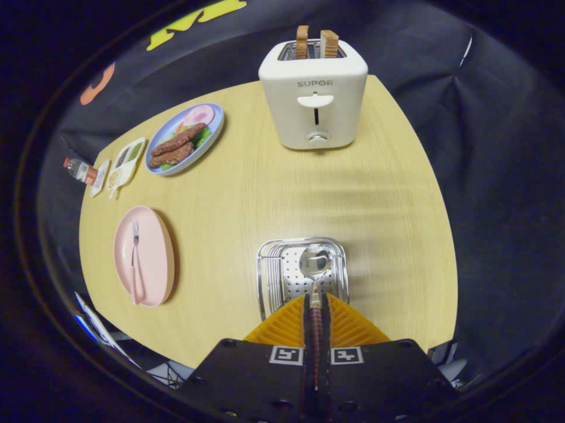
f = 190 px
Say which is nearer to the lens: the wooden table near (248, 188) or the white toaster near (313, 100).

the white toaster

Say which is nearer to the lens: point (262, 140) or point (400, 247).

point (400, 247)

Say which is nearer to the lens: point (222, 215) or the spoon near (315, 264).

the spoon near (315, 264)

